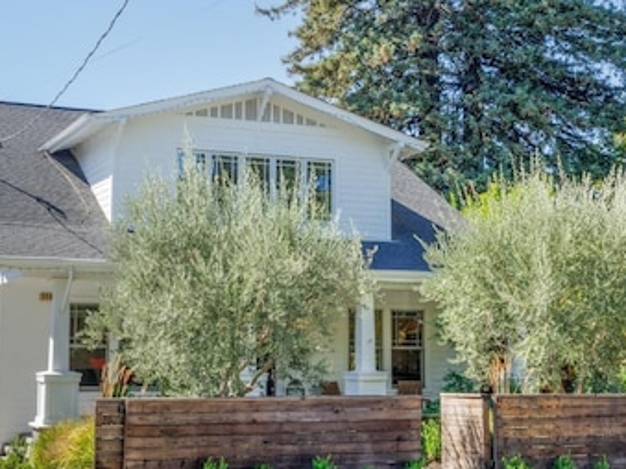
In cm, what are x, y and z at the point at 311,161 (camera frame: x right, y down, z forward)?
(-4, -134, 1889)

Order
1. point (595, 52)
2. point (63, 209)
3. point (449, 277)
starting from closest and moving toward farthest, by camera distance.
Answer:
point (449, 277) < point (63, 209) < point (595, 52)

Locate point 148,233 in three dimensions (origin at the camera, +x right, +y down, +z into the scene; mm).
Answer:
(-2019, -11, 12596)

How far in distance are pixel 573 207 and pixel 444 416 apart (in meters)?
3.34

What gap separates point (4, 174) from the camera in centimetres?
1844

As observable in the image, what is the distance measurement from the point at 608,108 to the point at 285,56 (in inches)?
431

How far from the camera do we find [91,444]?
1207 centimetres

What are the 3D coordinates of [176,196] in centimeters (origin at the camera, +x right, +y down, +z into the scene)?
(-176, -49, 1321)

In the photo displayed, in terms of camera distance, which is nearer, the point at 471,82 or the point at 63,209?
the point at 63,209

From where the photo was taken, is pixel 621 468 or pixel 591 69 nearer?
pixel 621 468

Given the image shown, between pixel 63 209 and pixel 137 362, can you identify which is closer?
pixel 137 362

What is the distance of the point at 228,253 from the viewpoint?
12.4 metres

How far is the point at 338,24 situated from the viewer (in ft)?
110

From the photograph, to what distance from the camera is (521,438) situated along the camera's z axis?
13.5 metres

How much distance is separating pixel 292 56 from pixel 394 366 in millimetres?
18192

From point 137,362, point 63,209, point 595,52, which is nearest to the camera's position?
point 137,362

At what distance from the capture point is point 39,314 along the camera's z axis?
53.9 ft

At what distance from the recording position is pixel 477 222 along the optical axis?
14.7 meters

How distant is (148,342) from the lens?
1216 cm

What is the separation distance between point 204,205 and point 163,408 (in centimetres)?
264

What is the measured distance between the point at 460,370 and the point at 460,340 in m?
5.51

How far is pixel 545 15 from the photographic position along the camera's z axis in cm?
3109

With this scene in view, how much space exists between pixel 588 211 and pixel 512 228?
3.34 ft
